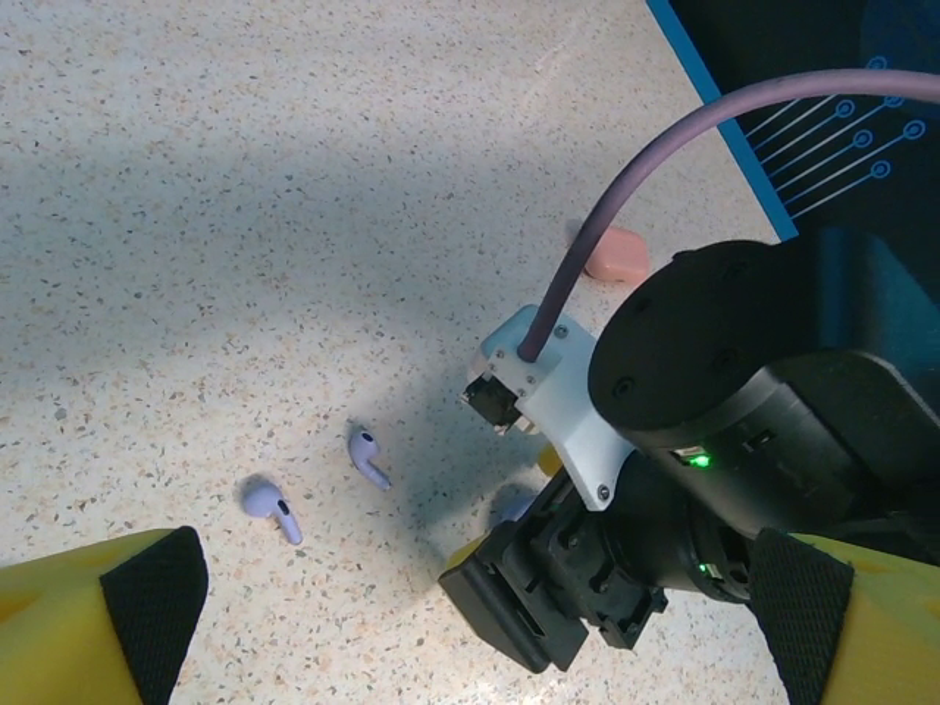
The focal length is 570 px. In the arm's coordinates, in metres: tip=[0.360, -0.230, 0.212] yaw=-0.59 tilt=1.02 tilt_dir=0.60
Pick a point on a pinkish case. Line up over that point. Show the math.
Pinkish case: pixel (614, 254)
Going straight down, the gripper lands at: (243, 593)
Gap right in the picture ≈ 0.219 m
Gap up in the picture ≈ 0.238 m
Picture right, in the arm's axes = (cos(yaw), sin(yaw)) = (cos(-0.59), sin(-0.59)) = (0.831, -0.556)
Picture up, in the arm's axes = (-sin(yaw), cos(yaw)) = (0.556, 0.831)
Move = gap right × picture right + gap up × picture up = 0.219 × (0.831, -0.556) + 0.238 × (0.556, 0.831) = (0.314, 0.076) m
New position = tip + move = (0.360, -0.230) + (0.314, 0.076) = (0.674, -0.154) m
Length of the move = √(0.314² + 0.076²) = 0.323 m
Lined up to begin with (within 0.02 m)? 0.323 ≥ 0.02, so no
